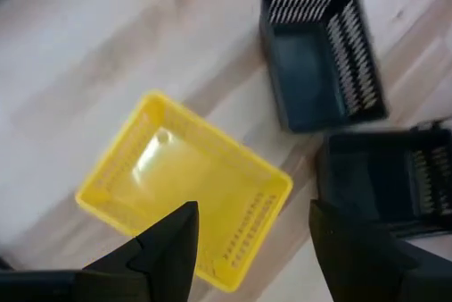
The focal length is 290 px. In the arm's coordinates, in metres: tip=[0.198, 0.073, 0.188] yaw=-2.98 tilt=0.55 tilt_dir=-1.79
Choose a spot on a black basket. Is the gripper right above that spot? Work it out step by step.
Black basket: pixel (326, 84)
Spot straight below the gripper: (196, 212)
Offset right in the image ≈ 0.154 m
Offset up in the image ≈ 0.150 m
Image right, in the arm's axes = (cos(yaw), sin(yaw)) = (cos(-2.98), sin(-2.98)) = (-0.987, -0.161)
Image up, in the arm's axes = (-sin(yaw), cos(yaw)) = (0.161, -0.987)
Move = offset right · image right + offset up · image up = 0.154 · (-0.987, -0.161) + 0.150 · (0.161, -0.987) = (-0.128, -0.173) m
Goal = tip + move = (0.198, 0.073) + (-0.128, -0.173) = (0.070, -0.100) m
Length of the move = √((-0.128)² + (-0.173)²) = 0.215 m
Lined up (within 0.02 m)? 0.215 ≥ 0.02, so no
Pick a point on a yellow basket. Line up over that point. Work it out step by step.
Yellow basket: pixel (172, 163)
Spot straight below the gripper: (196, 212)
Offset right in the image ≈ -0.026 m
Offset up in the image ≈ 0.049 m
Image right, in the arm's axes = (cos(yaw), sin(yaw)) = (cos(-2.98), sin(-2.98)) = (-0.987, -0.161)
Image up, in the arm's axes = (-sin(yaw), cos(yaw)) = (0.161, -0.987)
Move = offset right · image right + offset up · image up = -0.026 · (-0.987, -0.161) + 0.049 · (0.161, -0.987) = (0.034, -0.044) m
Goal = tip + move = (0.198, 0.073) + (0.034, -0.044) = (0.232, 0.029) m
Length of the move = √(0.034² + (-0.044)²) = 0.056 m
Already lined up (within 0.02 m)? 0.056 ≥ 0.02, so no
